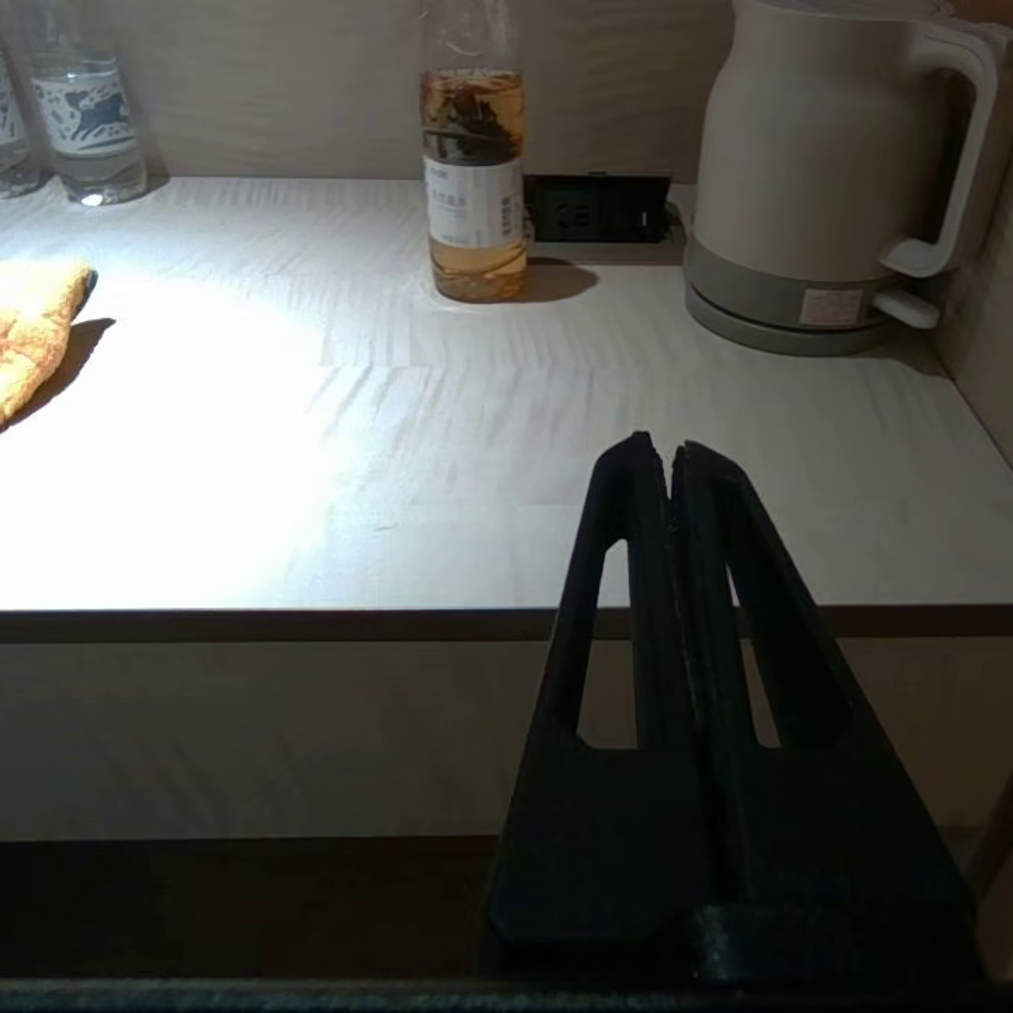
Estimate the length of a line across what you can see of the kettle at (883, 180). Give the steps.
Physical size ≈ 16.7 cm
Edge pixels: (702, 150), (994, 199)
Size in the image = √((994 − 702)² + (199 − 150)²) = 296 px
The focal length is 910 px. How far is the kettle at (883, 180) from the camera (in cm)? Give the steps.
Depth = focal length × physical size / size in the image = 910 × 16.7 / 296 = 51.3 cm
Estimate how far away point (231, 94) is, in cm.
72.7
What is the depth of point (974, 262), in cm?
50.0
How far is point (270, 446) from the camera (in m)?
0.462
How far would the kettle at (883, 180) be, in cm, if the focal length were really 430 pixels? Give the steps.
Depth = focal length × physical size / size in the image = 430 × 16.7 / 296 = 24.3 cm
